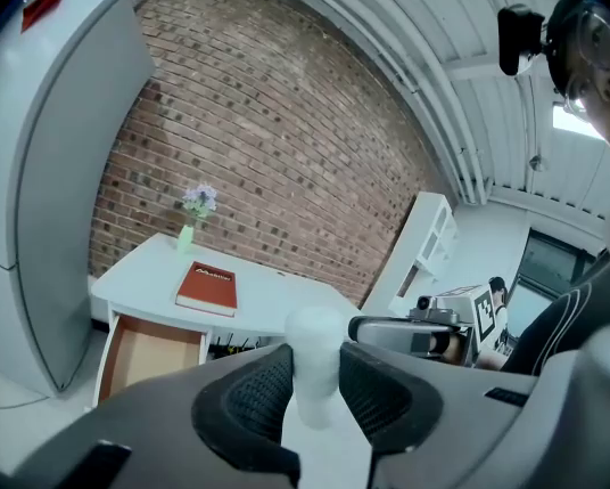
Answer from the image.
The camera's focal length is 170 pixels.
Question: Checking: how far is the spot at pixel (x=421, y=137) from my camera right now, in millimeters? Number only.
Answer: 1537

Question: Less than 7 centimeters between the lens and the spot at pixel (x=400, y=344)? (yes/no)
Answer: no

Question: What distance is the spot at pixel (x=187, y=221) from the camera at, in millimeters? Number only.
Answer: 880

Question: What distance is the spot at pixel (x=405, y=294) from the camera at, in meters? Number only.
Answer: 2.060

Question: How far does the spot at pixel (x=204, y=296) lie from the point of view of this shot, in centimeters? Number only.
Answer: 45.0

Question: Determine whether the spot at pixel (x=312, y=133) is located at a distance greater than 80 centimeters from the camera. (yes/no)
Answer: yes

